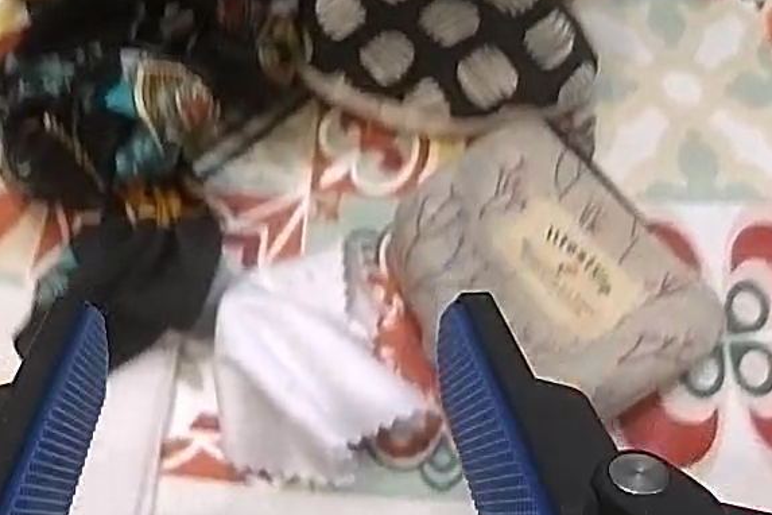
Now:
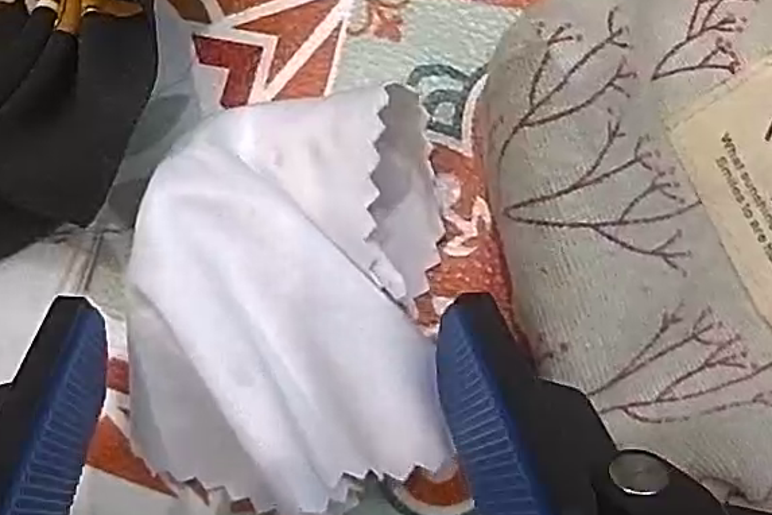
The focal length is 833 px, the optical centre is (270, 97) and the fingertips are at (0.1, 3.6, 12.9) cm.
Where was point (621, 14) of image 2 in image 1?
[457, 187]
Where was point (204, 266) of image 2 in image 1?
[257, 340]
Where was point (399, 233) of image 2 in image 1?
[359, 314]
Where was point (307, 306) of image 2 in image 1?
[314, 355]
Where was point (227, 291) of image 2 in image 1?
[271, 351]
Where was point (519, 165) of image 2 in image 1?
[415, 262]
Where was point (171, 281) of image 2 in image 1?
[242, 348]
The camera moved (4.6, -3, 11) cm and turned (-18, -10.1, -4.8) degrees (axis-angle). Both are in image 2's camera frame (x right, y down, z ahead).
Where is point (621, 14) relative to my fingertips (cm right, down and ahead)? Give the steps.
In image 1: (457, 187)
Lens distortion: too large to triangulate
Depth: about 12.3 cm
Right of the camera: about 5.6 cm
Down from the camera: about -1.3 cm
From the fingertips = (right, down, depth) - fingertips = (5.6, -1.3, 12.3) - (0.1, 3.6, 12.9) = (5.5, -4.9, -0.6) cm
If I closed now, would that point be between the fingertips? no
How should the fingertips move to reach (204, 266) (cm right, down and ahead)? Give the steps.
In image 1: (257, 340)
Lens distortion: small
With the camera's turn undone = (257, 340) rotated by (18, 10.1, 4.8) degrees = (395, 77)
Disparity in x = 395 - 204 = 191 px
Pixels from centre = 395 - 270 = 125 px
Depth = (focal length * move right - pixels from centre * move ahead) / disparity = (833 * 4.6 - 125 * 11) / 191 = (3831.8 - 1375) / 191 = 2456.8 / 191 = 12.9 cm
Right of the camera = (x - centre x) * depth / focal length = (204 - 270) * 12.9 / 833 = -1.0 cm
Down from the camera = (y - centre y) * depth / focal length = (266 - 97) * 12.9 / 833 = 2.6 cm
From the fingertips = (right, down, depth) - fingertips = (-1.0, 2.6, 12.9) - (0.1, 3.6, 12.9) = (-1.1, -1.0, 0.0) cm
If I closed now, would that point be between the fingertips? maybe
